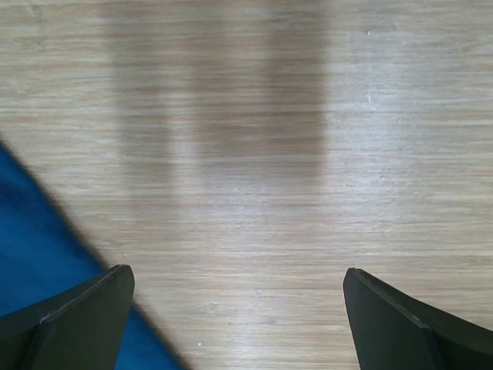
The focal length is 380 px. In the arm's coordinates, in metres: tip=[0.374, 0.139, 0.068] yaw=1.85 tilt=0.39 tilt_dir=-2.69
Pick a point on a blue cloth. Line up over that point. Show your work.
Blue cloth: at (7, 254)
Going straight down, the gripper lands at: (244, 217)
Offset right in the picture ≈ -0.135 m
Offset up in the picture ≈ -0.028 m
Picture right, in the arm's axes = (cos(yaw), sin(yaw)) = (cos(1.85), sin(1.85)) = (-0.276, 0.961)
Picture up, in the arm's axes = (-sin(yaw), cos(yaw)) = (-0.961, -0.276)
Move = offset right × picture right + offset up × picture up = -0.135 × (-0.276, 0.961) + (-0.028) × (-0.961, -0.276) = (0.064, -0.122) m
Goal = tip + move = (0.374, 0.139) + (0.064, -0.122) = (0.438, 0.017) m
Length of the move = √(0.064² + (-0.122)²) = 0.138 m
Lined up before moving (within 0.02 m)? 0.138 ≥ 0.02, so no
